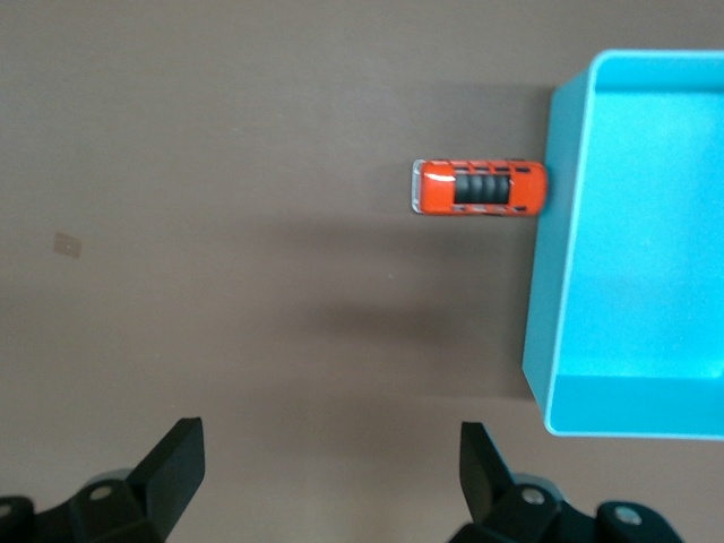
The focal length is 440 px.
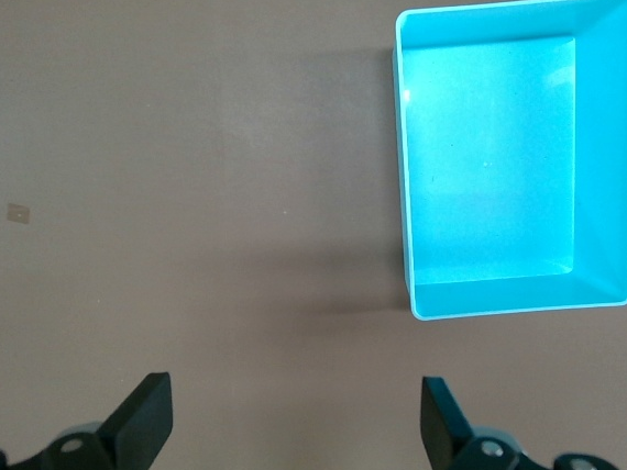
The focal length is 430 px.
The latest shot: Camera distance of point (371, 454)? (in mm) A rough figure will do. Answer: about 599 mm
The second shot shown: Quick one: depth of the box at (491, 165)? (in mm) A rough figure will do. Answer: about 528 mm
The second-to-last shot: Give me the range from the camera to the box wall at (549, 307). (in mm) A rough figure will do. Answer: about 403 mm
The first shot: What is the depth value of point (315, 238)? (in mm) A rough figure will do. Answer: about 459 mm
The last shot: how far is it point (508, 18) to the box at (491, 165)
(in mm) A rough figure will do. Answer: about 169 mm
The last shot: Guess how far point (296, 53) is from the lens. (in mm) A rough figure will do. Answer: about 518 mm
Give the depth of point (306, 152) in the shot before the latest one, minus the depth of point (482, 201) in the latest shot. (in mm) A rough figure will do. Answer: -97 mm
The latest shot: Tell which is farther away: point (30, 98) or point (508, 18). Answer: point (30, 98)
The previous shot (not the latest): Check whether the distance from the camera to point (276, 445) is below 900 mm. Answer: yes
